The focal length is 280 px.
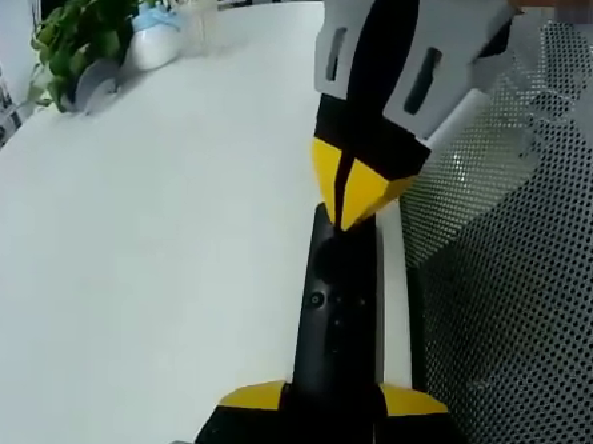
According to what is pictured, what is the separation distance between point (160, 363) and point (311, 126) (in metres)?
0.23

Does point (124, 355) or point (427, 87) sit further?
point (124, 355)

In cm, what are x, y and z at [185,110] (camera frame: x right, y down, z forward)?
(-13.8, -13.7, 30.8)

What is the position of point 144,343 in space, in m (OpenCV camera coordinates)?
(-0.095, 0.070, 0.141)

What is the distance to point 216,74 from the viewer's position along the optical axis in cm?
37.5

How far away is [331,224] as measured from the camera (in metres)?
0.17

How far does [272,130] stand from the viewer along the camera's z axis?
257 mm

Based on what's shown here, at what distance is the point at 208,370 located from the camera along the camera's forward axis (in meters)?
0.13

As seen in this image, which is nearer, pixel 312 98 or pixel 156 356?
pixel 156 356

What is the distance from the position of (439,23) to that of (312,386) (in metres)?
0.15

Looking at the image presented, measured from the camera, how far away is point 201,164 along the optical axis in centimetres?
23.5

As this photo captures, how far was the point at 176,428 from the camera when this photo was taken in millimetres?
110

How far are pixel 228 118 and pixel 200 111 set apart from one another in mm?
48

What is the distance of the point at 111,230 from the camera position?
7.84 inches

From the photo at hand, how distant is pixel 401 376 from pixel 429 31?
0.500 feet

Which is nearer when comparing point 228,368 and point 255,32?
point 228,368

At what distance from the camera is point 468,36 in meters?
0.06

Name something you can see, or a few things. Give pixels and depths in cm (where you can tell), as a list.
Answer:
- potted plant [93, 28]
- long black remote control [331, 342]: 12.8 cm
- white cup [197, 15]
- wide white table [133, 248]: 18.5 cm
